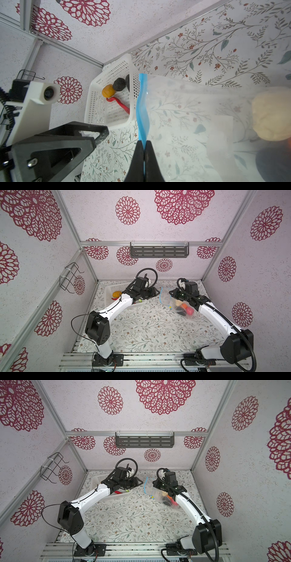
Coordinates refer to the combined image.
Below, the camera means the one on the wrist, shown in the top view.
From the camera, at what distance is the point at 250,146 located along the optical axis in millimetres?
208

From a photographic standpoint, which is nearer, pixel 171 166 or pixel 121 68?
pixel 171 166

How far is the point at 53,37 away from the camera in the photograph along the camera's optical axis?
1.960 feet

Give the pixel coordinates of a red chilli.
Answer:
(119, 104)

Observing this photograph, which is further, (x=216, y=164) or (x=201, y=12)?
(x=201, y=12)

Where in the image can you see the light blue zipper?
(141, 100)

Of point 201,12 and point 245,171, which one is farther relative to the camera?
point 201,12

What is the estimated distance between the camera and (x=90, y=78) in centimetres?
77.9

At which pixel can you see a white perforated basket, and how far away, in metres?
(110, 113), 0.556 metres

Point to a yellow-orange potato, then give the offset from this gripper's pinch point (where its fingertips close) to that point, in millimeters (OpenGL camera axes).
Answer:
(108, 92), offset (-188, 28, -436)

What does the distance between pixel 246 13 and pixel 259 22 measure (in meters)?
0.046

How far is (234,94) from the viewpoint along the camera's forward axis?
0.804 ft

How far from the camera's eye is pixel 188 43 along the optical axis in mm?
360

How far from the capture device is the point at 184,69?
34.4 centimetres

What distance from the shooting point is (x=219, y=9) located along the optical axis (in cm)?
31.7

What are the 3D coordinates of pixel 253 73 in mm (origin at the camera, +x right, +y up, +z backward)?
(249, 31, -232)

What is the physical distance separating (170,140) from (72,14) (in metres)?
0.630

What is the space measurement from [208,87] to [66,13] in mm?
640

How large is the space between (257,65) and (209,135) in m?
0.187

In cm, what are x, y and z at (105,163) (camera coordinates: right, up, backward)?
(-18.6, -33.5, -48.3)

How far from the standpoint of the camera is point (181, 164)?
0.919 ft
